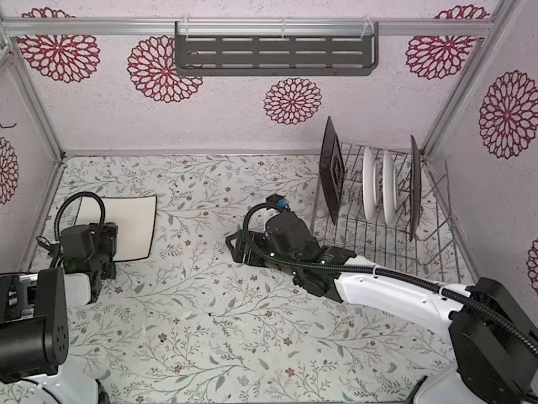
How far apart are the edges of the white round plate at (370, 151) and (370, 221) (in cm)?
17.9
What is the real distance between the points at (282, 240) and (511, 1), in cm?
78.6
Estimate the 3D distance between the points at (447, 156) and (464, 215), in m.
0.191
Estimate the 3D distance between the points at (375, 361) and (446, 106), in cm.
74.5
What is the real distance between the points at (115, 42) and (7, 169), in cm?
43.0
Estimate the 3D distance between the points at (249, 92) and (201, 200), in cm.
34.0
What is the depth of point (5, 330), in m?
0.484
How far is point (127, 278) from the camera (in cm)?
96.5
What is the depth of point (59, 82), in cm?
106.9
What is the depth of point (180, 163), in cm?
121.4
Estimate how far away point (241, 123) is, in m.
1.210
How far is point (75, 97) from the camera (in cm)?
111.0
